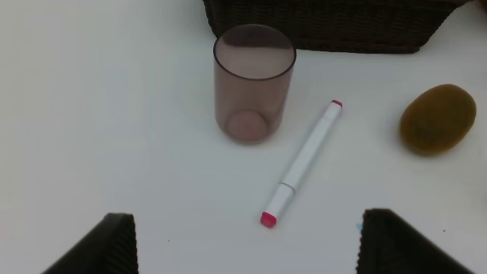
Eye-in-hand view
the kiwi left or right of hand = right
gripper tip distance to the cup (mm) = 277
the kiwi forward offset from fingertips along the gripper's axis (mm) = 315
